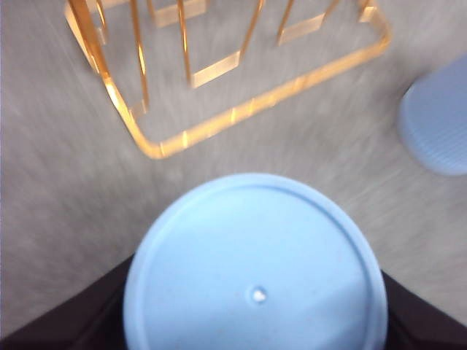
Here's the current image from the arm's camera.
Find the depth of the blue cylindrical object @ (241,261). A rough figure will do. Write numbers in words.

Eighty-four millimetres.

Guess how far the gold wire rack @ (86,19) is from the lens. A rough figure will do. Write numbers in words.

One hundred eighty-three millimetres.

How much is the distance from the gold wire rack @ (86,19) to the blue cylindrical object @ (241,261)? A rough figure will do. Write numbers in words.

One hundred sixty-nine millimetres.

